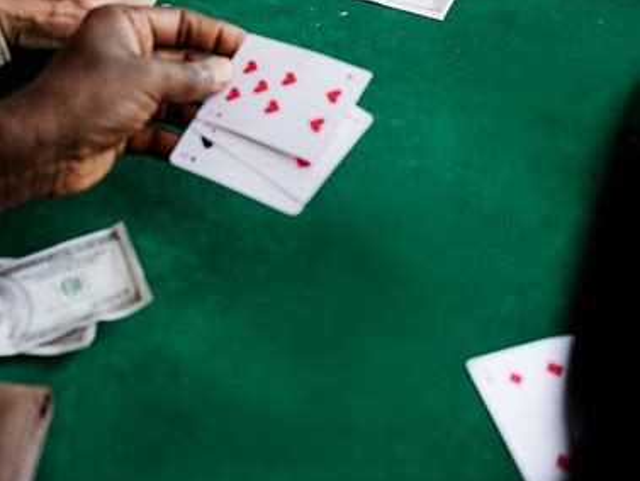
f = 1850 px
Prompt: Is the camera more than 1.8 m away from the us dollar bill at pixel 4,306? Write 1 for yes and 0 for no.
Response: 0

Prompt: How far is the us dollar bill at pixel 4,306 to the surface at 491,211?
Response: 0.286 m

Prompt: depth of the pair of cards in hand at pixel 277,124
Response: 1.098 m

